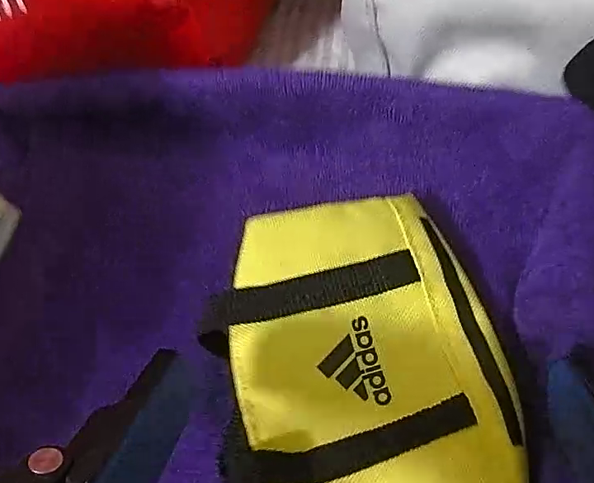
Q1. Depth of the spot at pixel (560, 137) from the viewer? Roughly is fine.
A1. 5 inches

Q2. Give an estimate of the distance between the spot at pixel (473, 366) and the spot at pixel (502, 451). Roughly is fine.
A2. 1 inch

Q3. Depth estimate for the spot at pixel (473, 460), please. Roughly is fine.
A3. 5 inches

Q4. Between the spot at pixel (192, 478) and the spot at pixel (175, 202), which is at greater depth?
A4. the spot at pixel (175, 202)

